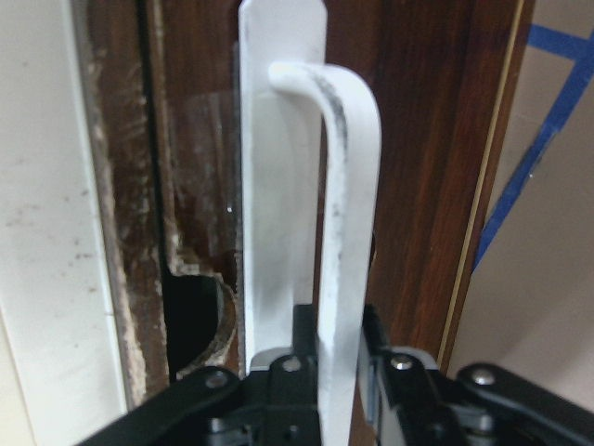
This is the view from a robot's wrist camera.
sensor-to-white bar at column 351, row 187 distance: 4.3 inches
